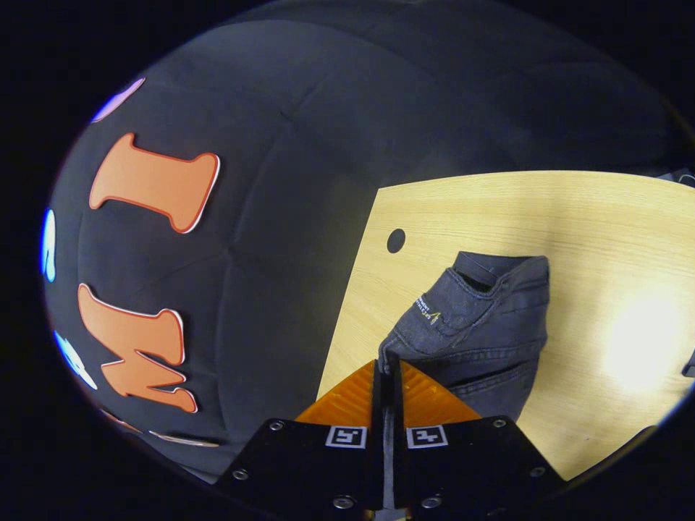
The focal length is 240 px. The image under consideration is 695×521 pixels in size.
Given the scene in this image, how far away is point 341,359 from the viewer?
1.782 feet

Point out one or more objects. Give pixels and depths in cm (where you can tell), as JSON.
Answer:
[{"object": "jeans", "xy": [489, 325]}, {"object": "table", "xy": [569, 216], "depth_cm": 18.2}]

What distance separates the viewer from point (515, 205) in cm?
25.8

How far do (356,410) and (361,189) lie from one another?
0.566 m

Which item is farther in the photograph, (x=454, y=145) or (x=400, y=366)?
(x=454, y=145)

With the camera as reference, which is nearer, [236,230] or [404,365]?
[404,365]

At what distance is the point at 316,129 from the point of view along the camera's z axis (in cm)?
44.9

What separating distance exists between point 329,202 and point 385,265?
0.686 feet

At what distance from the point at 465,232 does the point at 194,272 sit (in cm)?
49.0

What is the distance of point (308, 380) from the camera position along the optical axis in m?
0.588

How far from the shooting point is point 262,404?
0.507 metres

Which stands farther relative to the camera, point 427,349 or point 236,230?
point 236,230

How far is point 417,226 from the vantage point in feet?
1.438

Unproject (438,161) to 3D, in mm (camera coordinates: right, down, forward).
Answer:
(249, -328, 572)

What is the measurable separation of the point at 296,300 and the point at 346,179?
1.140ft

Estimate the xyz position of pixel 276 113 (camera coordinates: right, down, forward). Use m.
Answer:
(-0.166, -0.353, 0.387)

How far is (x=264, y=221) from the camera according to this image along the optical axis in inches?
17.41

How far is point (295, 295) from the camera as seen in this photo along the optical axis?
51.6 cm
